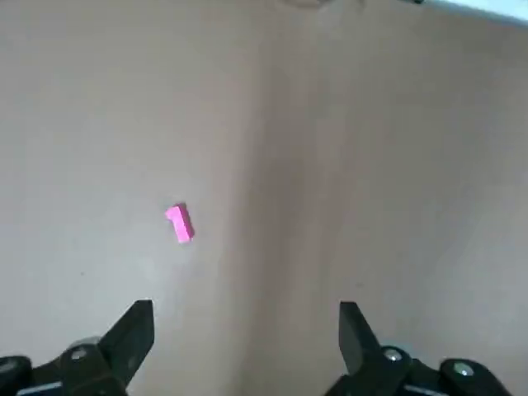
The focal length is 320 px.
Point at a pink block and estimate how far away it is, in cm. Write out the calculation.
Location: (178, 214)
Edges: (173, 206), (190, 239)
Apparent span = √((190 - 173)² + (239 - 206)²) = 37 px
True span ≈ 3.8 cm
Depth = focal length × true span / apparent span = 320 × 3.8 / 37 = 32.9 cm
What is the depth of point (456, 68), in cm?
32.9
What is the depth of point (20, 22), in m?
0.317
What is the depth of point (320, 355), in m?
0.361
